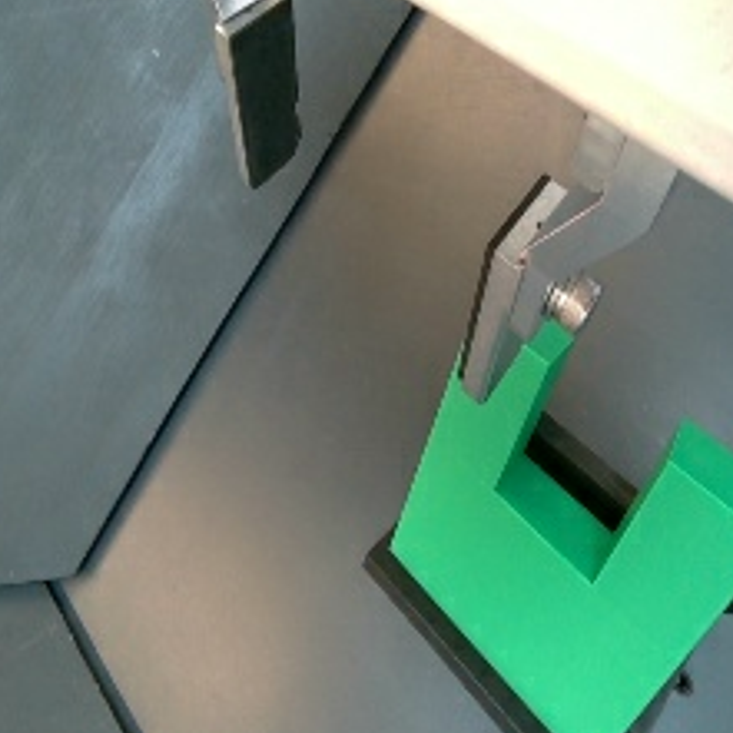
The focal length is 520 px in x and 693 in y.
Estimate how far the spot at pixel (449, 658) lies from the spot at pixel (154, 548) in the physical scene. 0.187 meters
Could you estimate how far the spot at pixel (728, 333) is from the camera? 0.249 meters
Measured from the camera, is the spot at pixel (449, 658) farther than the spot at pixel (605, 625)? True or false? true
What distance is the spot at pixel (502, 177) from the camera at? 0.299 meters
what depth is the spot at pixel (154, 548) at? 0.309 meters
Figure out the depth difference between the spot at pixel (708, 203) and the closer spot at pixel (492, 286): 0.151 meters
